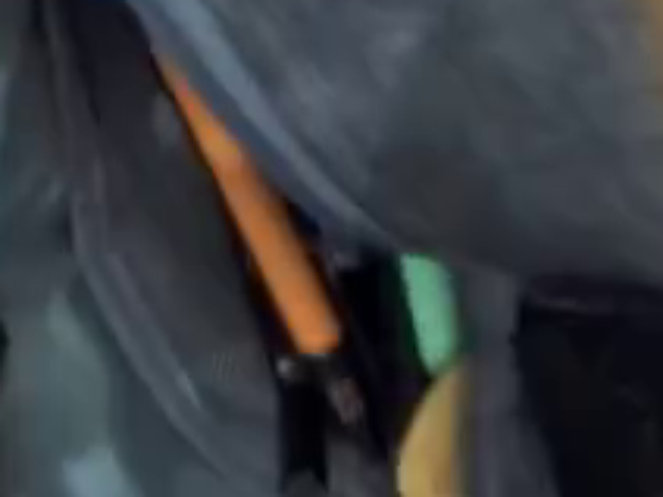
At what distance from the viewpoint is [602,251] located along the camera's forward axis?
19.3 cm

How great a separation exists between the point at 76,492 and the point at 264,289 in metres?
0.053

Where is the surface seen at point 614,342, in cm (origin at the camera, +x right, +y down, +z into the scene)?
(4.0, 1.3, 16.6)

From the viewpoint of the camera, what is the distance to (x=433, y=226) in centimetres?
16.7

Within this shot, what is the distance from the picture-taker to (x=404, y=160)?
0.535 feet

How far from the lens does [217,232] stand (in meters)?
0.217

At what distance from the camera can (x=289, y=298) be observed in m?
0.221

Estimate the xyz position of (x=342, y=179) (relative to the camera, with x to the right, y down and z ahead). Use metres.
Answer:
(0.001, -0.010, 0.173)

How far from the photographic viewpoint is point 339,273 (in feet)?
0.741

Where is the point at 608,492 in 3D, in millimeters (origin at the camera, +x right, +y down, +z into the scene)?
(35, 31, 148)

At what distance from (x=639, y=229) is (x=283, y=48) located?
6.6 cm

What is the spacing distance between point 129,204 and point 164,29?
33mm

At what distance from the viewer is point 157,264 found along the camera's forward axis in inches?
8.06

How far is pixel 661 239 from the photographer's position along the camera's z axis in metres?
0.193

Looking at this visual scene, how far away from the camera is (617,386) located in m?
0.156
